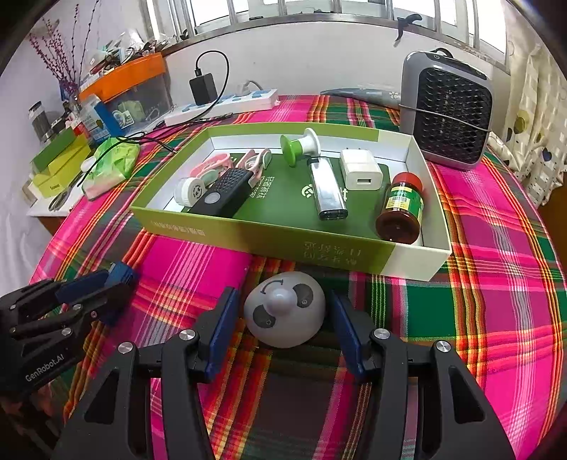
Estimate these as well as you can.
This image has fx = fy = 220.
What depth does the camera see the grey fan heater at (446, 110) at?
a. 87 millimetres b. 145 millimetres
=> b. 145 millimetres
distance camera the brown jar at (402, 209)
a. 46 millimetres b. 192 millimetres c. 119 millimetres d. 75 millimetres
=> c. 119 millimetres
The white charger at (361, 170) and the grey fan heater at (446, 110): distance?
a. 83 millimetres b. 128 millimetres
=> b. 128 millimetres
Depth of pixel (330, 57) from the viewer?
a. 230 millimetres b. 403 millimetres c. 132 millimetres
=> b. 403 millimetres
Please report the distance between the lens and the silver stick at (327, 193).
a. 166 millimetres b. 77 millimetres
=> a. 166 millimetres
